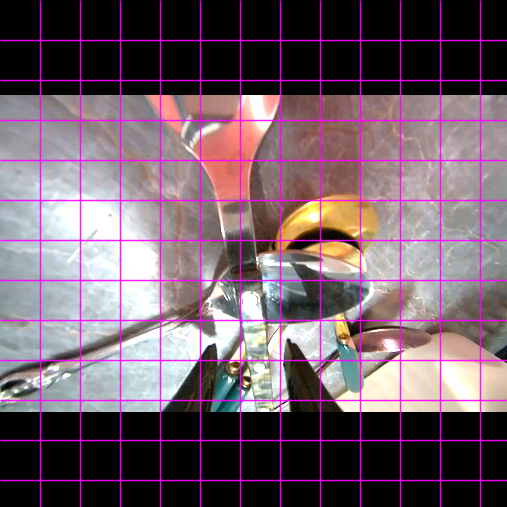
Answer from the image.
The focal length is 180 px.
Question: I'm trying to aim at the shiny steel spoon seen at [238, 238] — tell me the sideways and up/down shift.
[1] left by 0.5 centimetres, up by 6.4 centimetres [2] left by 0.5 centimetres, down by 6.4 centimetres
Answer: [1]

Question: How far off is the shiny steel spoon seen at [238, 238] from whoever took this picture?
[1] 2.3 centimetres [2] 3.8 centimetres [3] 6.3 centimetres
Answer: [3]

